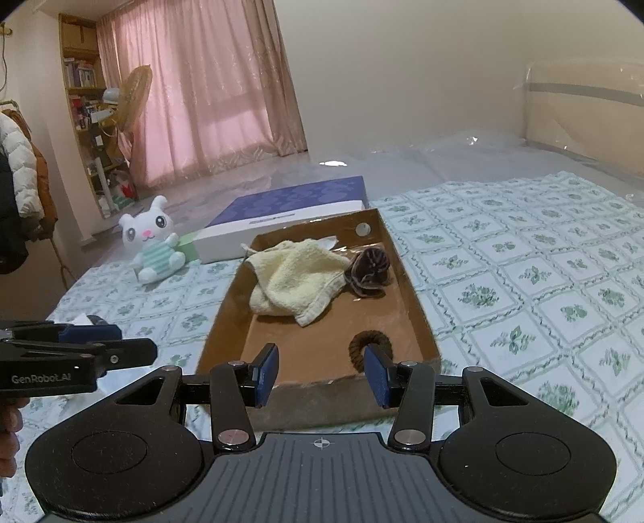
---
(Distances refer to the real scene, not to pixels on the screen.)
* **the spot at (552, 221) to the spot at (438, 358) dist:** 48.5 cm
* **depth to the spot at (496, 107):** 119.7 cm
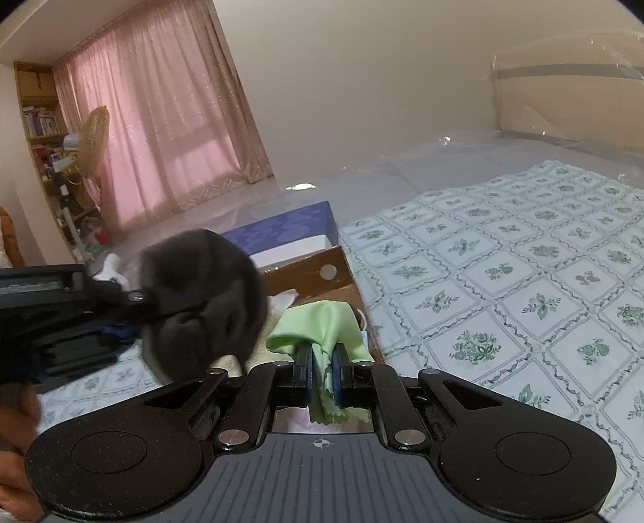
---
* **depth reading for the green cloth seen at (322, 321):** 14.9 cm
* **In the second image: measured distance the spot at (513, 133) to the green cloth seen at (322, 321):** 156.4 cm
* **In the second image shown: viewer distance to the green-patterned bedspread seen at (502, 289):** 32.0 cm
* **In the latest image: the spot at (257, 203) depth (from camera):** 115.6 cm
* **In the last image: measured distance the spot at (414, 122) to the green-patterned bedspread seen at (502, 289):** 118.8 cm
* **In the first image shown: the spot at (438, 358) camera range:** 20.5 cm
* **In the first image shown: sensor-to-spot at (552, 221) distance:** 46.1 cm
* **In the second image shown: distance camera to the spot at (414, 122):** 122.4 cm
